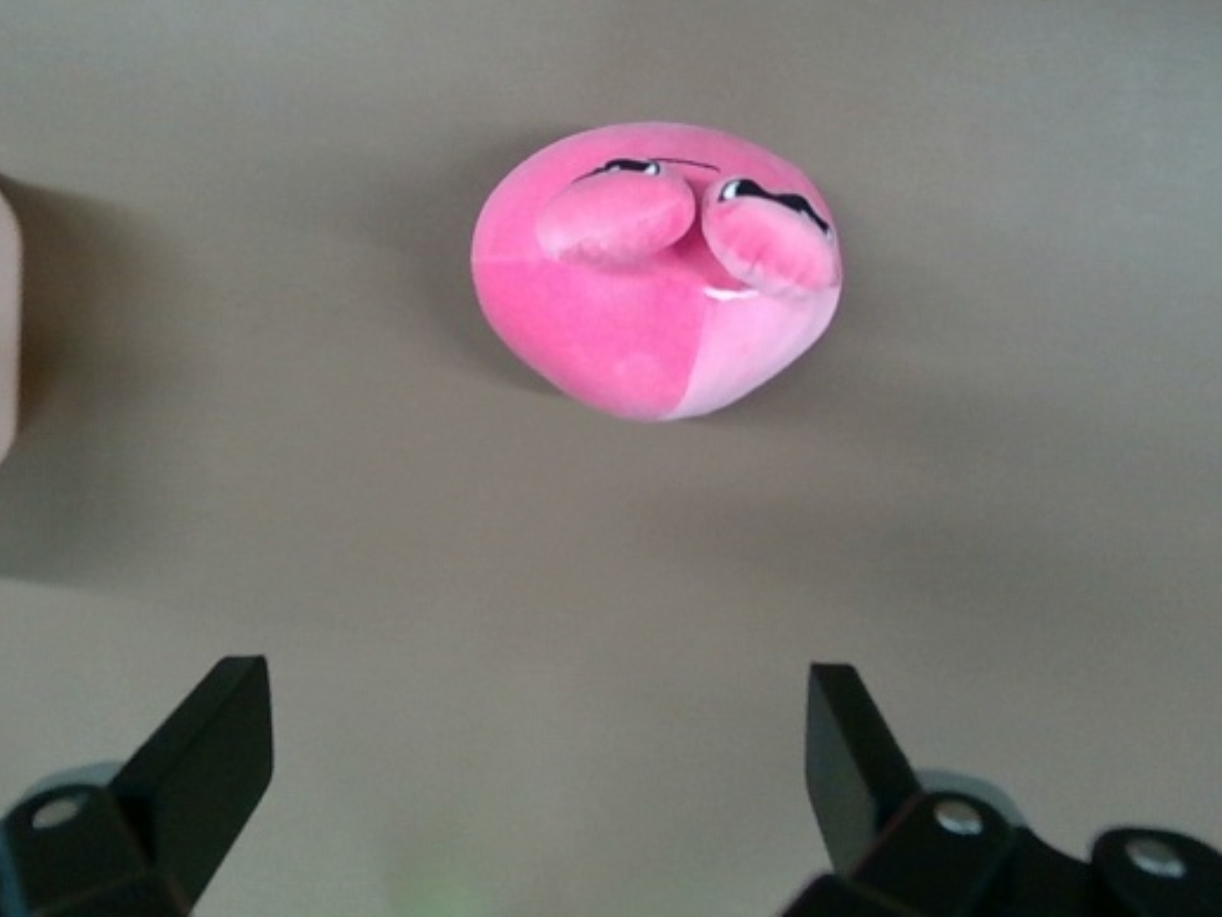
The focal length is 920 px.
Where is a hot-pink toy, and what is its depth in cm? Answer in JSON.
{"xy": [700, 320], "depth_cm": 38.3}
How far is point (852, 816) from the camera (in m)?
0.125
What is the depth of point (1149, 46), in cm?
50.1
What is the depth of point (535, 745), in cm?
60.5
